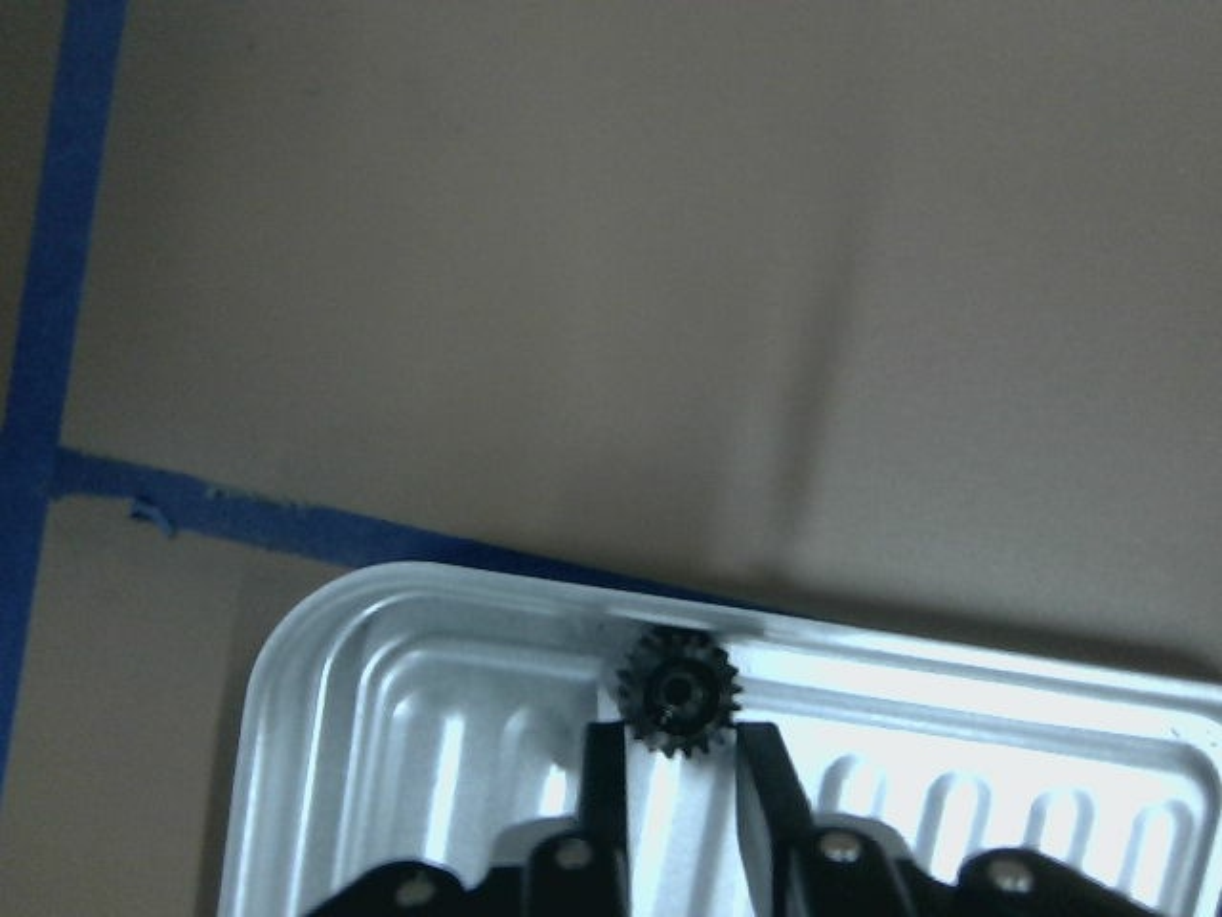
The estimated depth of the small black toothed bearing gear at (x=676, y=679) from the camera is 0.16 metres.
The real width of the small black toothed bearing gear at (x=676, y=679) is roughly 0.02 metres.
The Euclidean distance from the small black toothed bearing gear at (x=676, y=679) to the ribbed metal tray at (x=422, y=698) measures 0.05 metres.
